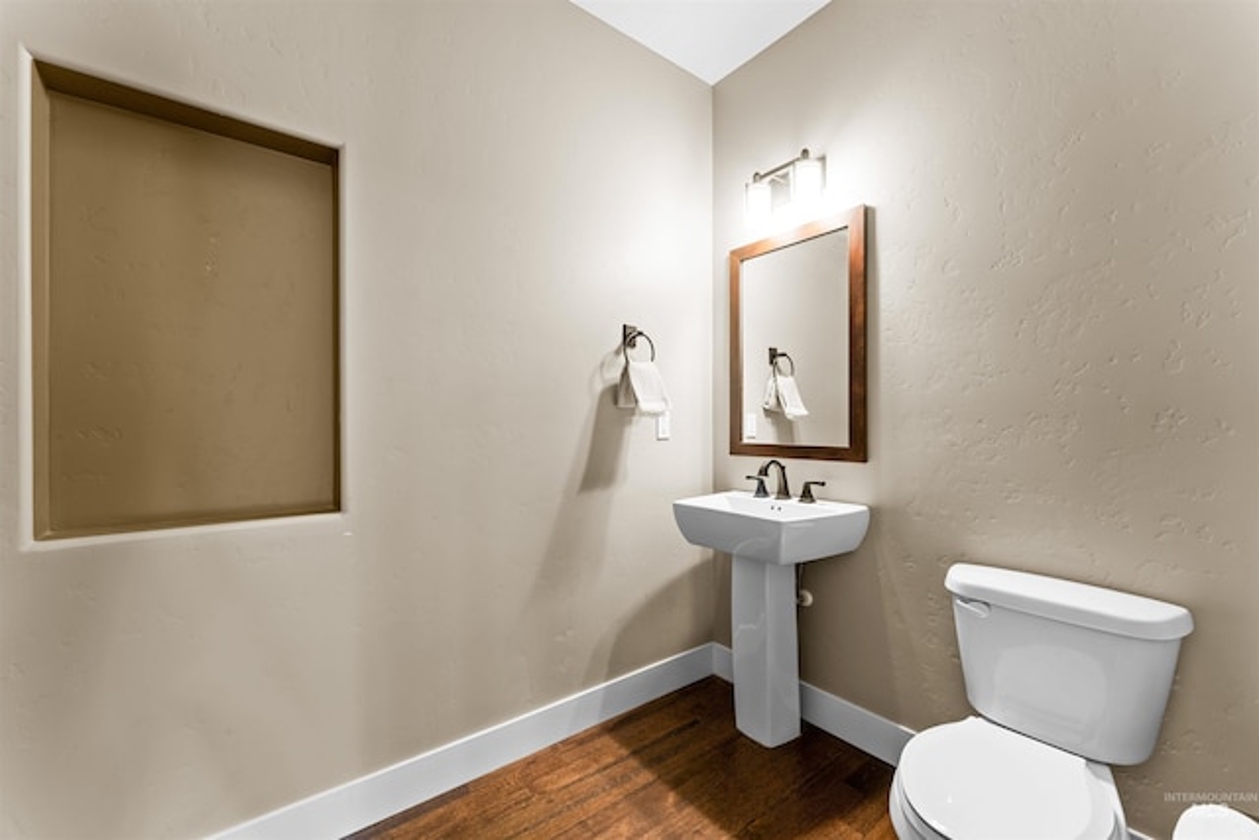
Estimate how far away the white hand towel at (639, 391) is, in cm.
203.7
